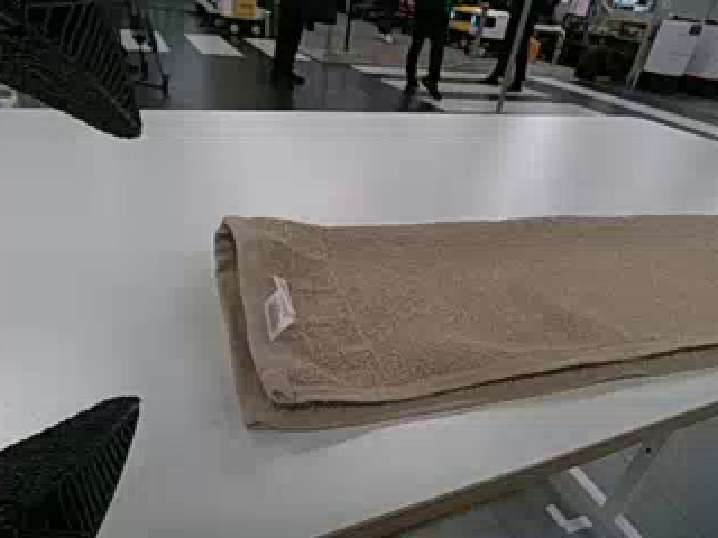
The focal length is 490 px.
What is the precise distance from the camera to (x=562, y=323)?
1.031 ft

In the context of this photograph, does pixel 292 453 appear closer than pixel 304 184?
Yes

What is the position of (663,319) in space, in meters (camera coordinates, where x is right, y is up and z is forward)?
(0.203, -0.034, 0.333)

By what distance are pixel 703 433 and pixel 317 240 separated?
58.04 inches

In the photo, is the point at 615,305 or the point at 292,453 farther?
the point at 615,305

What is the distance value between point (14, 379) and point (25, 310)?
0.180 feet

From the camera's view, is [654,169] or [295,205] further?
[654,169]

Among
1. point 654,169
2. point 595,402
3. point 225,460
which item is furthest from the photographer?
point 654,169

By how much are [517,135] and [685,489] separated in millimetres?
1010

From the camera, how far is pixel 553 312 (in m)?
0.324

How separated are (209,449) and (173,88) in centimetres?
460.6

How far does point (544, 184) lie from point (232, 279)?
1.299 feet

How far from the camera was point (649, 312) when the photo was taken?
13.29 inches

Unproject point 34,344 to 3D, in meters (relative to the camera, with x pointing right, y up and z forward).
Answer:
(-0.163, -0.038, 0.235)

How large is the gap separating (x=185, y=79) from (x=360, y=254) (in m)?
4.893

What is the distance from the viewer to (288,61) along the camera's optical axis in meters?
4.751

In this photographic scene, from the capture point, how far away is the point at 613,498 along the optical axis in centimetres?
99.1

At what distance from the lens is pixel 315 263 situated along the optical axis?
1.092ft

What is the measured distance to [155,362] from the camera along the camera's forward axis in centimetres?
23.8

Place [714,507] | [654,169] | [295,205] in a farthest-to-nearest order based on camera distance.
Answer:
[714,507]
[654,169]
[295,205]

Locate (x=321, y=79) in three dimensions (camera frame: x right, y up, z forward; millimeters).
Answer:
(-409, 2077, 5285)

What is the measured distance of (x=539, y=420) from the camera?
24.7 centimetres

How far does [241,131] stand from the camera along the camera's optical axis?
23.08 inches
